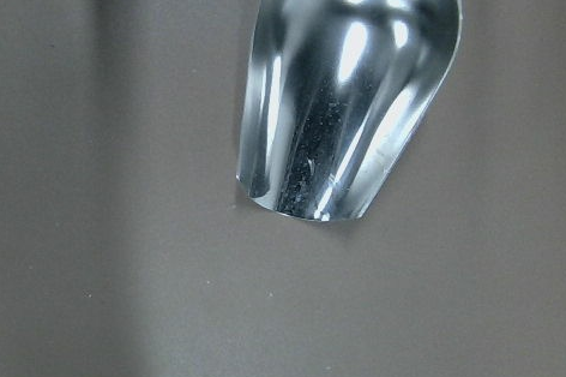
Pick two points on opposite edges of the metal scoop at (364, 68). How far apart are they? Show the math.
Real span ≈ 9.5 cm
Edge pixels: (253, 41), (438, 86)
Span in pixels = √((438 - 253)² + (86 - 41)²) = 190 px
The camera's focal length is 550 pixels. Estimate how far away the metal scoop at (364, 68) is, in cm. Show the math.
Depth = focal length × real span / span in pixels = 550 × 9.5 / 190 = 27.5 cm
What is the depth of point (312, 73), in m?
0.282
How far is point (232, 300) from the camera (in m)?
0.315
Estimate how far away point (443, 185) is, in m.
0.311
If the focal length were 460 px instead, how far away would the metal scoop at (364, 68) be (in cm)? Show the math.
Depth = focal length × real span / span in pixels = 460 × 9.5 / 190 = 23.0 cm
